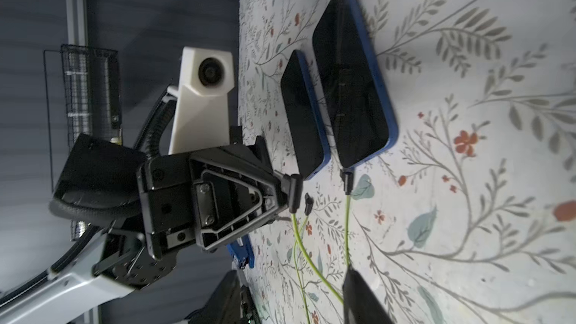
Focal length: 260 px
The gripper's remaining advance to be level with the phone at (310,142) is 20 centimeters.
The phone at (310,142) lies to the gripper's right.
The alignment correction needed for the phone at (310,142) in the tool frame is 2 centimeters right and 5 centimeters down.
